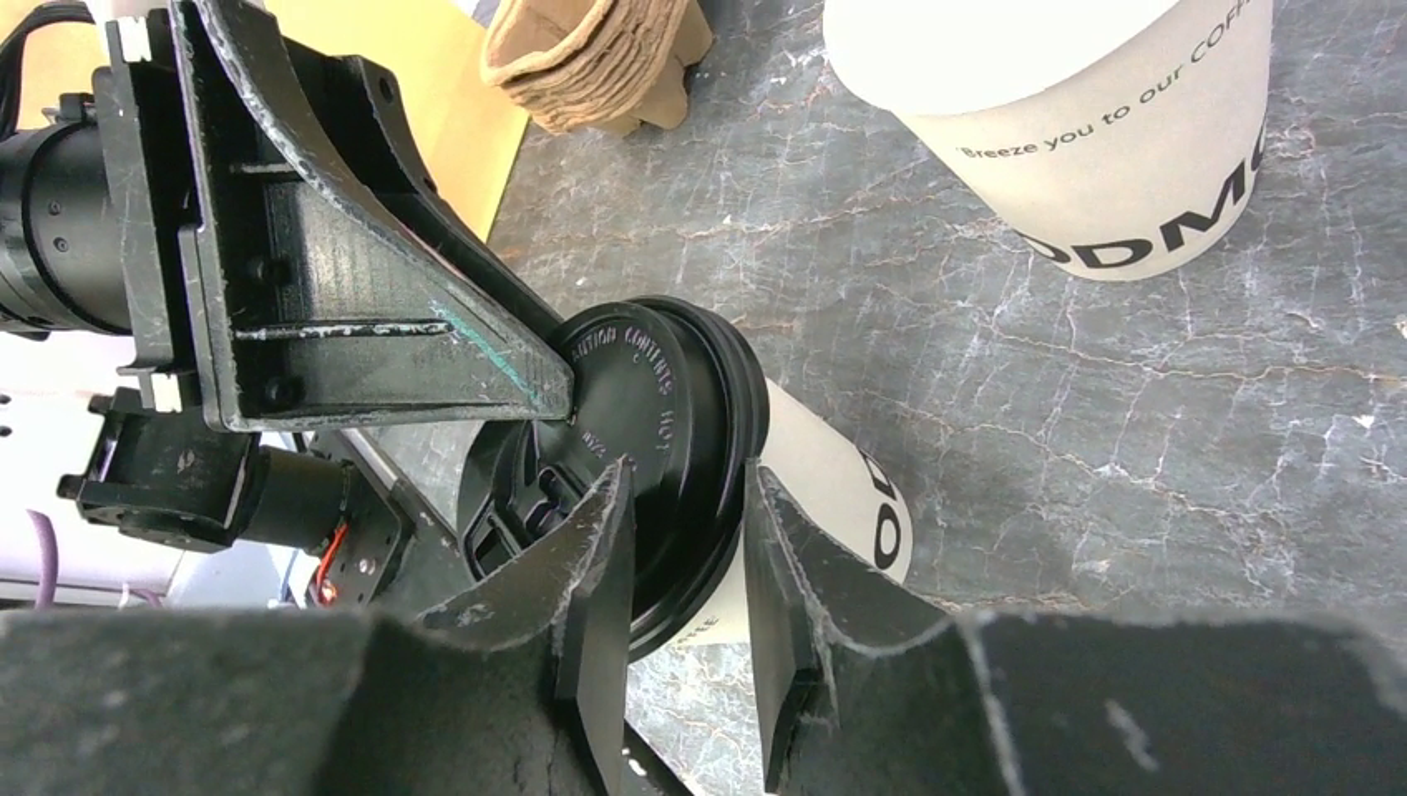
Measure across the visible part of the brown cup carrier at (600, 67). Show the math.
Actual size ≈ 10.6 cm
Endpoints: (481, 67), (686, 67)
Size in pixels = 686 − 481 = 205 px
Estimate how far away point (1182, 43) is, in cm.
12.8
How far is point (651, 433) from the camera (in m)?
0.158
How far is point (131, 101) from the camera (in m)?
0.159
